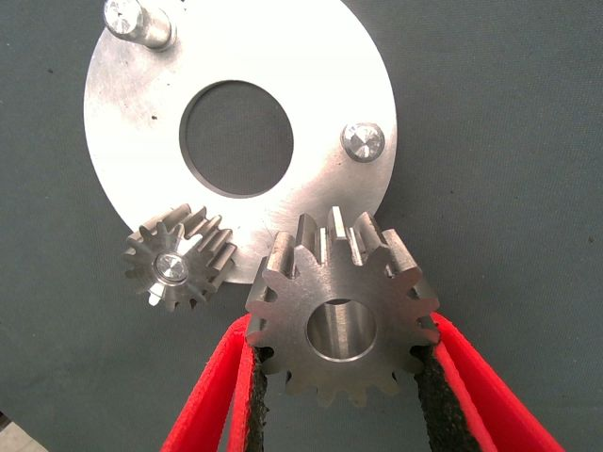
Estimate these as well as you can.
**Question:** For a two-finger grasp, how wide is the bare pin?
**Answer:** 1.7 cm.

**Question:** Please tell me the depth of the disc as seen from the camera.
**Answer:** 14.3 cm.

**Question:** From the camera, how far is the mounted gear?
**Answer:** 14.6 cm.

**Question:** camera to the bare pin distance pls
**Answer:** 14.6 cm.

